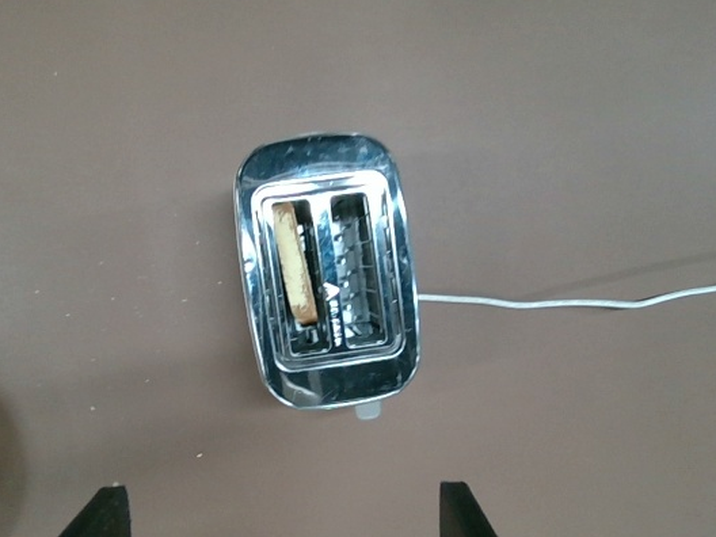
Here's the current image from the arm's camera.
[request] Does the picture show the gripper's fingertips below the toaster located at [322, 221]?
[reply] Yes.
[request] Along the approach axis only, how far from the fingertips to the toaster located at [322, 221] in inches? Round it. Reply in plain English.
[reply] For the fingertips to be even with the toaster located at [322, 221], the arm must advance 12 in.
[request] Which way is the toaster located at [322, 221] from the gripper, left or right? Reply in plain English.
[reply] Relative to the gripper, the toaster located at [322, 221] is on the right.
